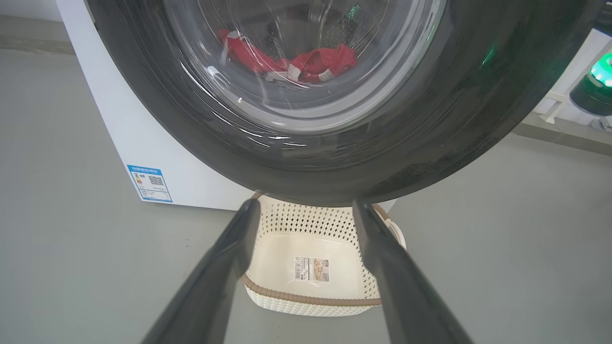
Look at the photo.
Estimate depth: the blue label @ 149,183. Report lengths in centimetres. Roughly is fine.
52 cm
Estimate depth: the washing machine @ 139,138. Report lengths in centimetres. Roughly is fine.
43 cm
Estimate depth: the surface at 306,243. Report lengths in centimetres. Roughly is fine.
59 cm
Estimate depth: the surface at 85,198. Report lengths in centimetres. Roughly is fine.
56 cm
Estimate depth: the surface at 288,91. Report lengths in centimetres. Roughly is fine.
42 cm
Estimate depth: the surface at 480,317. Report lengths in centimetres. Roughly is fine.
53 cm
